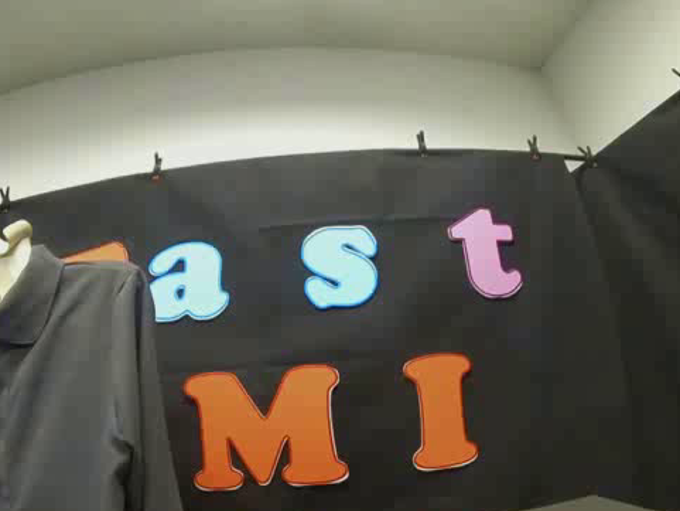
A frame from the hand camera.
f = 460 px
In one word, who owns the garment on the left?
Unknown
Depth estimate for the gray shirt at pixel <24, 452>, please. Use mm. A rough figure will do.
approx. 356 mm
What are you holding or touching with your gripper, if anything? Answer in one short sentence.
I can't see my gripper in this view, so I can't tell whether it's holding or touching anything.
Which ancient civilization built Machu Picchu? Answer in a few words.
The Inca civilization
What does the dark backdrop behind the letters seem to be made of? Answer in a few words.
Black fabric or paper
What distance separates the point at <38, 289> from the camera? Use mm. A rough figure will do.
approx. 460 mm
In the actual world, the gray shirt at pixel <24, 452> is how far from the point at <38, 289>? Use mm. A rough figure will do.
approx. 211 mm
